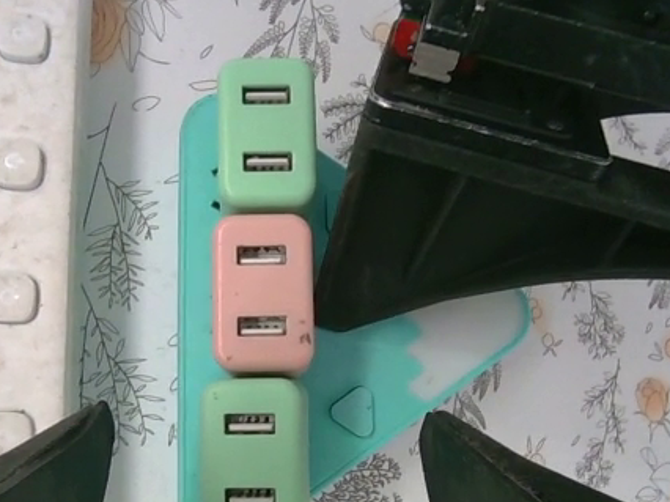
**Question:** To bring the pink plug near (263,291) over to the pale green plug near (266,114), does the robot need to move it down or up in the image?
**Answer:** Up

**Question:** After a forward step of 1 inch, would the gripper's fingertips sit short of the pale green plug near (266,114)?
**Answer:** Yes

**Question:** Picture the gripper moving 3 inches forward the way it points: would its fingertips end up short of the pink plug near (263,291)?
**Answer:** No

